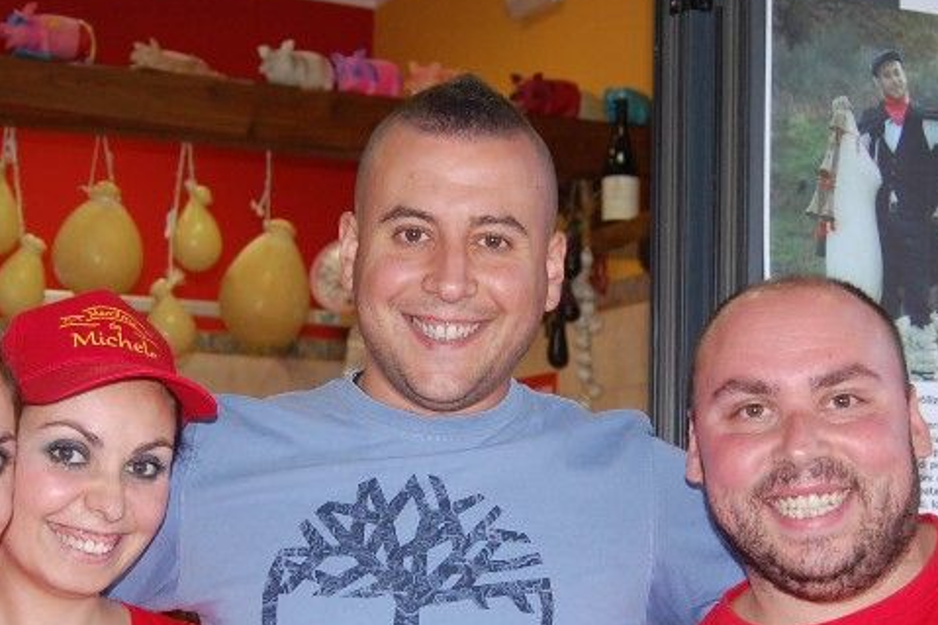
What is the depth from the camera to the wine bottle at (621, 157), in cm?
550.4
